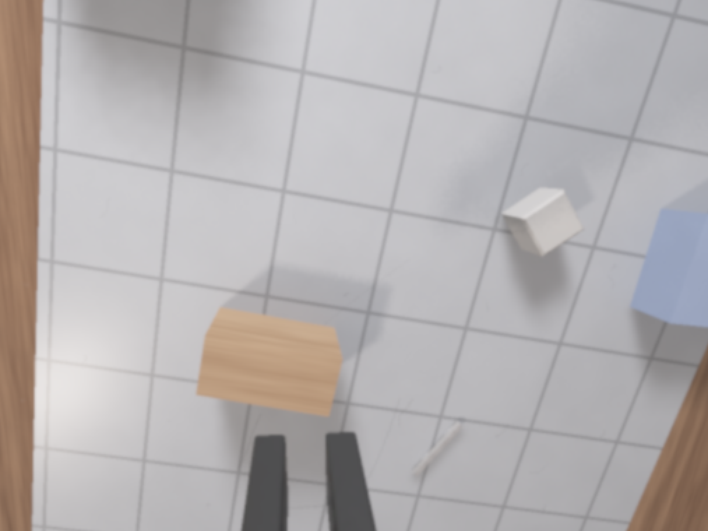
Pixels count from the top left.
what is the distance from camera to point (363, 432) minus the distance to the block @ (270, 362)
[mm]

53 millimetres

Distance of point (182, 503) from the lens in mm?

216 millimetres

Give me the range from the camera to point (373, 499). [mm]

230 millimetres

